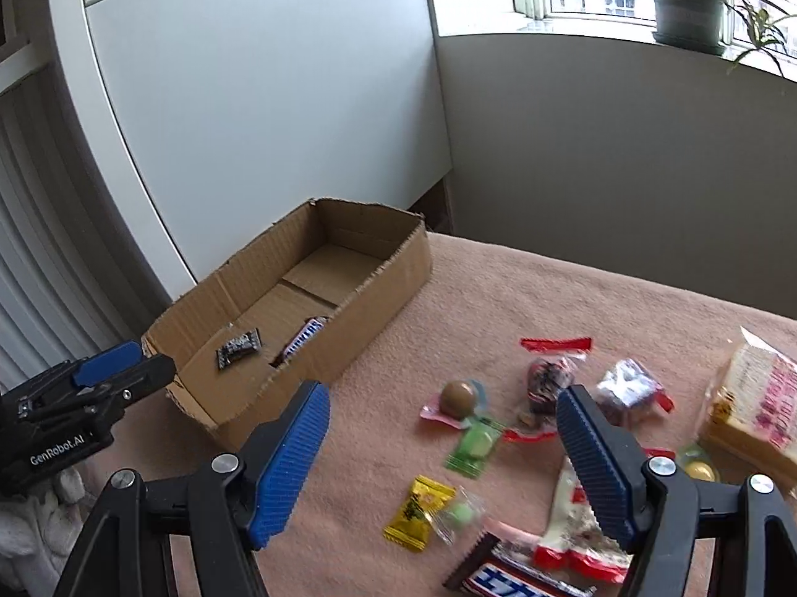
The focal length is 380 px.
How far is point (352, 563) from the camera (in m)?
0.180
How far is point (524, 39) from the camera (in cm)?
57.4
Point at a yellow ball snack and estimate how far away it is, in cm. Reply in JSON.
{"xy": [408, 529], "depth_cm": 19.3}
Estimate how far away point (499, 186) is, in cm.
81.0
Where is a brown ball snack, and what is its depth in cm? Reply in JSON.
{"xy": [460, 398], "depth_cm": 25.1}
